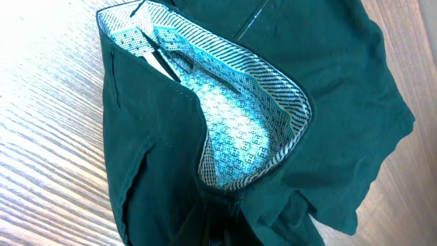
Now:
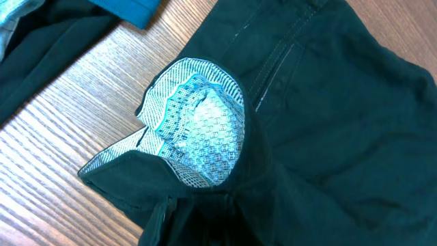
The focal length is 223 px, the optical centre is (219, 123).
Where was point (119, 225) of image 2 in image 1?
[51, 193]
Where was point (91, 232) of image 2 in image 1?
[17, 204]
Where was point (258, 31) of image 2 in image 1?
out of view
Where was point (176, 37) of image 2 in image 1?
out of view
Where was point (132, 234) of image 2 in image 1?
[69, 201]
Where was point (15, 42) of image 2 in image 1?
out of view
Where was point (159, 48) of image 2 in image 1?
out of view
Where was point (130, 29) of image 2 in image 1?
out of view
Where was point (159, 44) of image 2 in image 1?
out of view
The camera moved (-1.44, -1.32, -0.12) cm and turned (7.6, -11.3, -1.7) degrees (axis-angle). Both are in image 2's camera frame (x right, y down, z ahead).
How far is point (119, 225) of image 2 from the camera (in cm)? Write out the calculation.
Same point in image 1: (51, 193)
Lens distortion: small
Without the rotation = (51, 193) rotated by (-7.6, 11.3, 1.7) degrees = (104, 212)
Disparity in x = 104 - 119 = -15 px
Pixels from centre = 104 - 219 = -115 px
Depth = (focal length * move right - pixels from centre * move ahead) / disparity = (223 * (-1.44) - (-115) * (-0.12)) / (-15) = (-321.12 - 13.8) / (-15) = -334.92 / (-15) = 22.3 cm
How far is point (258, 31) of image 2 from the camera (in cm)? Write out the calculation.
Same point in image 1: out of view, so can't triangulate
Estimated depth ≈ 23.4 cm
